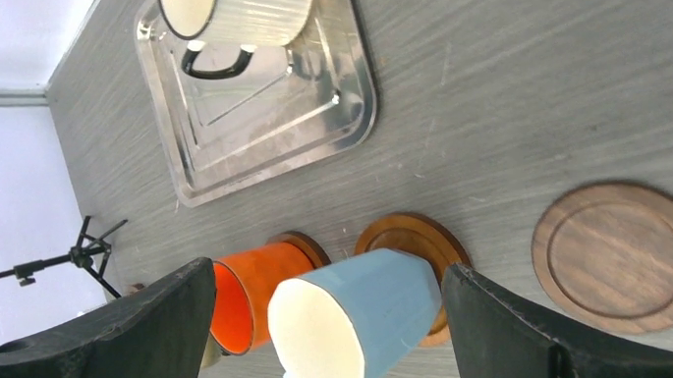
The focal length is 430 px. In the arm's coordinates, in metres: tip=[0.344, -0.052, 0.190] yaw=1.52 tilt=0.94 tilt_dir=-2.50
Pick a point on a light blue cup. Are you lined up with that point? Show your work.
Light blue cup: pixel (352, 311)
Spot straight below the gripper: (509, 201)
Offset right in the image ≈ -0.044 m
Offset up in the image ≈ -0.053 m
Image right, in the arm's axes = (cos(yaw), sin(yaw)) = (cos(1.52), sin(1.52)) = (0.051, 0.999)
Image up, in the arm's axes = (-sin(yaw), cos(yaw)) = (-0.999, 0.051)
Move = offset right × image right + offset up × image up = -0.044 × (0.051, 0.999) + (-0.053) × (-0.999, 0.051) = (0.051, -0.047) m
Target = tip + move = (0.344, -0.052) + (0.051, -0.047) = (0.395, -0.099) m
Distance to move = √(0.051² + (-0.047)²) = 0.069 m
Lined up (within 0.02 m)? 0.069 ≥ 0.02, so no
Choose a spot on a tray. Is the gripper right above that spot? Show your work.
Tray: pixel (259, 123)
Spot straight below the gripper: (509, 201)
Offset right in the image ≈ -0.257 m
Offset up in the image ≈ 0.052 m
Image right, in the arm's axes = (cos(yaw), sin(yaw)) = (cos(1.52), sin(1.52)) = (0.051, 0.999)
Image up, in the arm's axes = (-sin(yaw), cos(yaw)) = (-0.999, 0.051)
Move = offset right × image right + offset up × image up = -0.257 × (0.051, 0.999) + 0.052 × (-0.999, 0.051) = (-0.065, -0.254) m
Target = tip + move = (0.344, -0.052) + (-0.065, -0.254) = (0.279, -0.306) m
Distance to move = √((-0.065)² + (-0.254)²) = 0.262 m
Lined up (within 0.02 m)? 0.262 ≥ 0.02, so no
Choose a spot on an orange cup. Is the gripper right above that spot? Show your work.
Orange cup: pixel (251, 272)
Spot straight below the gripper: (509, 201)
Offset right in the image ≈ -0.187 m
Offset up in the image ≈ -0.073 m
Image right, in the arm's axes = (cos(yaw), sin(yaw)) = (cos(1.52), sin(1.52)) = (0.051, 0.999)
Image up, in the arm's axes = (-sin(yaw), cos(yaw)) = (-0.999, 0.051)
Move = offset right × image right + offset up × image up = -0.187 × (0.051, 0.999) + (-0.073) × (-0.999, 0.051) = (0.063, -0.191) m
Target = tip + move = (0.344, -0.052) + (0.063, -0.191) = (0.407, -0.243) m
Distance to move = √(0.063² + (-0.191)²) = 0.201 m
Lined up (within 0.02 m)? 0.201 ≥ 0.02, so no
